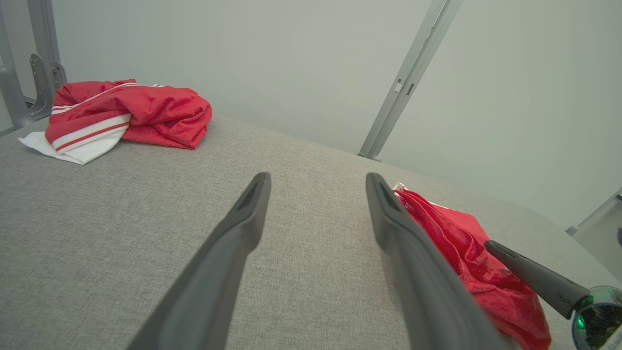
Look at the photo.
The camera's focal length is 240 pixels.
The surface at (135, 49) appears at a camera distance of 594 millimetres.
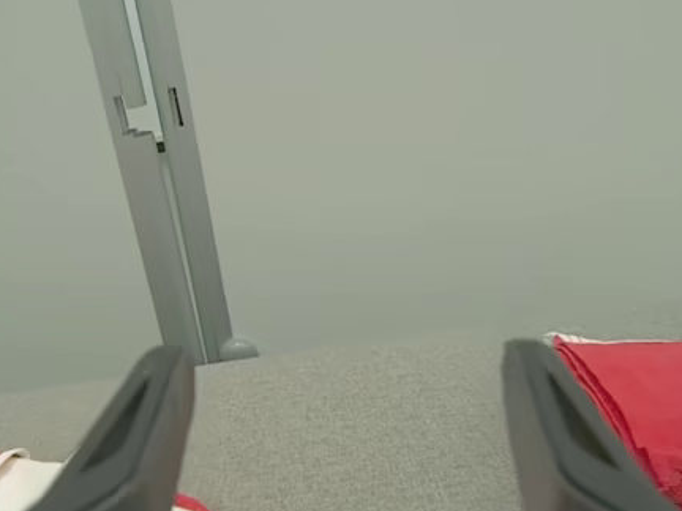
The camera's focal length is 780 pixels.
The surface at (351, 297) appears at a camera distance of 738 millimetres.
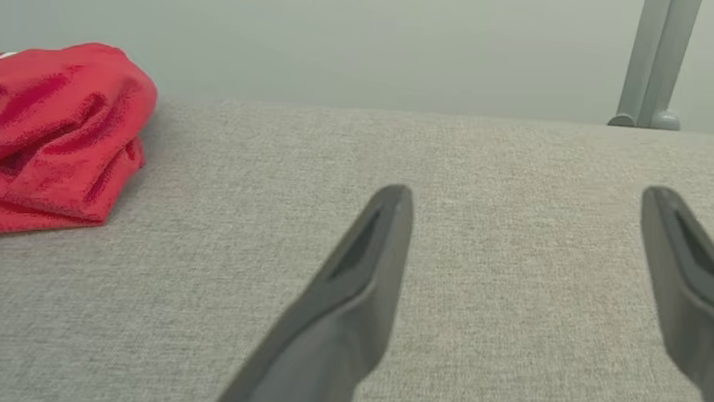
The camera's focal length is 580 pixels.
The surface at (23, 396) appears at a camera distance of 216 millimetres.
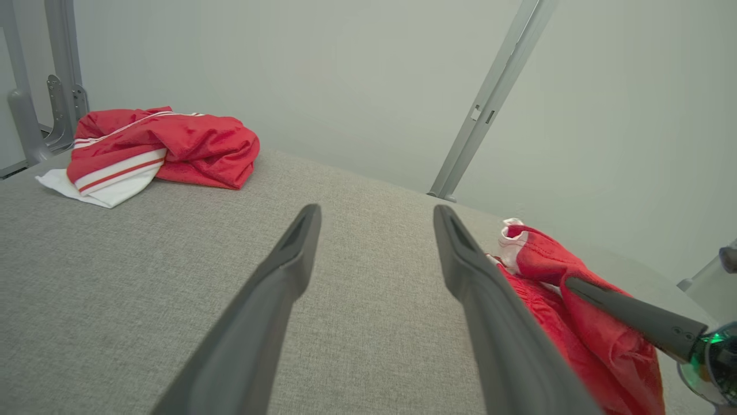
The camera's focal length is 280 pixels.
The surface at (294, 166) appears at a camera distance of 404 millimetres.
